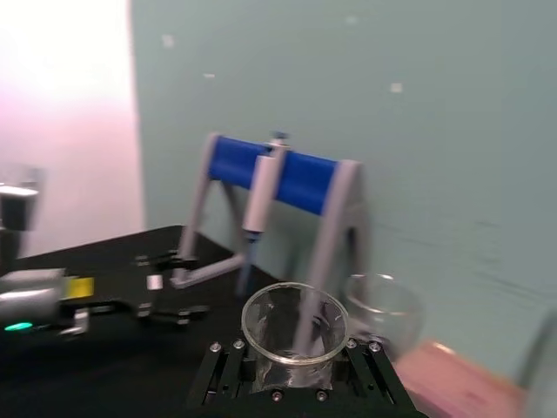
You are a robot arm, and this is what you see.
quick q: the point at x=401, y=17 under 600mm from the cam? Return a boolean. true
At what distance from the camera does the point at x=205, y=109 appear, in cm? The point at x=205, y=109 sits about 74.9cm away.
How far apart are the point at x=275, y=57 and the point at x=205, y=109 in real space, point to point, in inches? Just about 9.4in.
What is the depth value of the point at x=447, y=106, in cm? 38.8cm or so.
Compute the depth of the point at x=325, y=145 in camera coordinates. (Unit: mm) The point at x=325, y=145 sits about 529mm away.
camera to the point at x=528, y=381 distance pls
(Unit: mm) Roughly 377mm.
